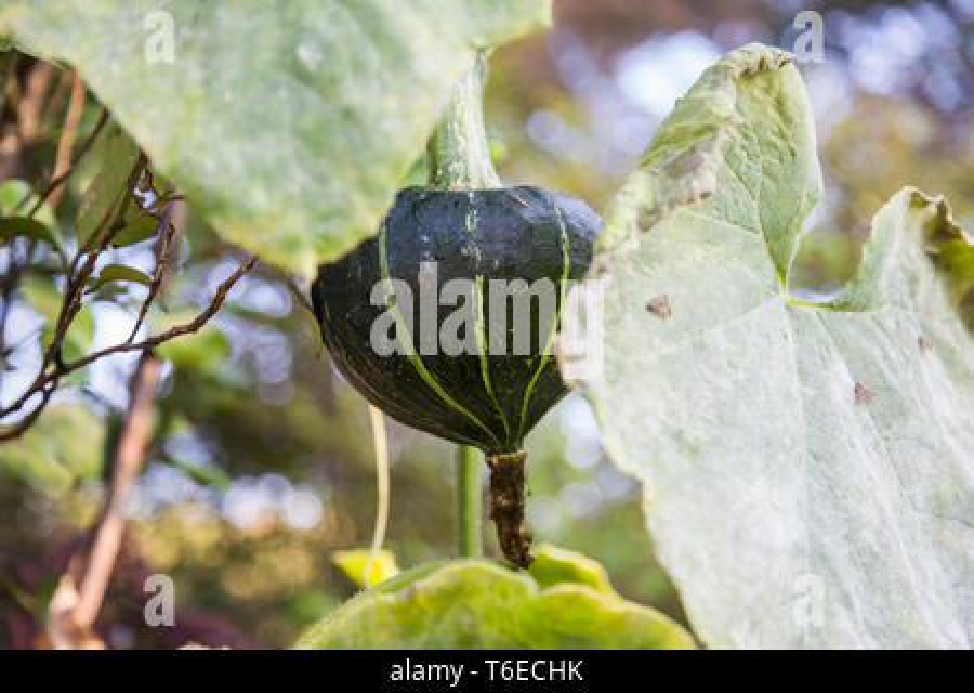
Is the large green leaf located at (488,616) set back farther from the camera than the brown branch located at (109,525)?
No

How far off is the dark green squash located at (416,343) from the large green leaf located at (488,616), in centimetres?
Roughly 12.1 centimetres in a straight line.

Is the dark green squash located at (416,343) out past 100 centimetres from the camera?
No

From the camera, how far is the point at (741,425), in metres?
It's roughly 0.454 metres from the lens.

